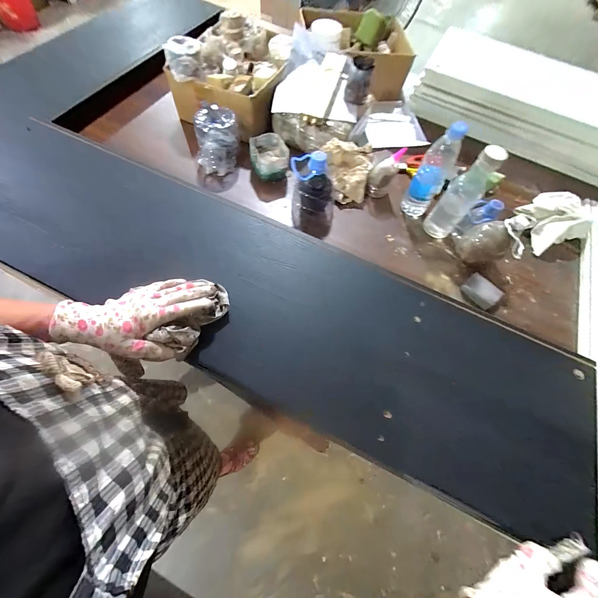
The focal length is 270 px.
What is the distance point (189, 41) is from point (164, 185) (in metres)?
0.382

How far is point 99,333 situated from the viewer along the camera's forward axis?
33.3 centimetres

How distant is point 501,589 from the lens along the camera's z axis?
0.289m

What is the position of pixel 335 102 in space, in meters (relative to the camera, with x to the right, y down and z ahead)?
(0.093, -0.497, 0.683)

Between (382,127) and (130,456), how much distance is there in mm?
954

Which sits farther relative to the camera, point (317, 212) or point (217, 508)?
point (217, 508)

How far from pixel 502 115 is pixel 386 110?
0.303m

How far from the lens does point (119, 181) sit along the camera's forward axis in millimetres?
521

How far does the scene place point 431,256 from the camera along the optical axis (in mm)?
628

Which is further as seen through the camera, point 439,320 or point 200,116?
point 200,116

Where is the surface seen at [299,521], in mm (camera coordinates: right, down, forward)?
(1, 879, 1067)

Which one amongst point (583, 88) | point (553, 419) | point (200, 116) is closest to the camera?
point (553, 419)

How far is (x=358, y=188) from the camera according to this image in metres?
0.651

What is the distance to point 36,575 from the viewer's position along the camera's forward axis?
155 mm

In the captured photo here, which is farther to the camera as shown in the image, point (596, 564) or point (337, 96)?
point (337, 96)

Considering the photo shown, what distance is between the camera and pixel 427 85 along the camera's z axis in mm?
722

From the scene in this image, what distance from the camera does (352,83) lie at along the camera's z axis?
25.45 inches

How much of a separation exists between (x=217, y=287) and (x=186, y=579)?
113.5 cm

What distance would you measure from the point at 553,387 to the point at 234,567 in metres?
1.192

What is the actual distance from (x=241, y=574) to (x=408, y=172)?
144.6 centimetres

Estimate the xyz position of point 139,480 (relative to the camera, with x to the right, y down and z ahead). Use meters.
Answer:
(-0.140, 0.159, 0.236)

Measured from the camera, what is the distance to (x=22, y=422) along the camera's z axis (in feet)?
0.622

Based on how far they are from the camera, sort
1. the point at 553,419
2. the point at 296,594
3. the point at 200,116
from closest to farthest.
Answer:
1. the point at 553,419
2. the point at 200,116
3. the point at 296,594
